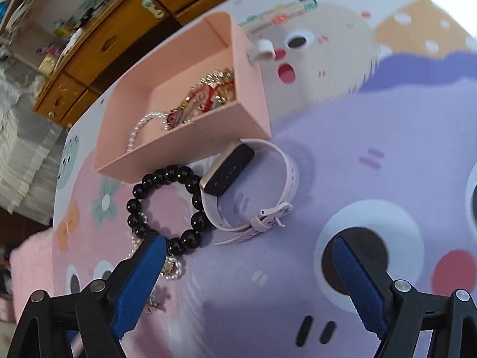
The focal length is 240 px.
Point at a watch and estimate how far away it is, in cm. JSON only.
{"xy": [227, 167], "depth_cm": 16.1}
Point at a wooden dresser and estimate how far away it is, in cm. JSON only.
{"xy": [150, 3], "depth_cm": 56.5}
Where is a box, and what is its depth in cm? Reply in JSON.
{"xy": [216, 43], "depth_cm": 22.7}
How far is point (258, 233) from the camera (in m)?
0.156
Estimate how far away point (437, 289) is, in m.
0.093
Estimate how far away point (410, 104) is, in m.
0.132
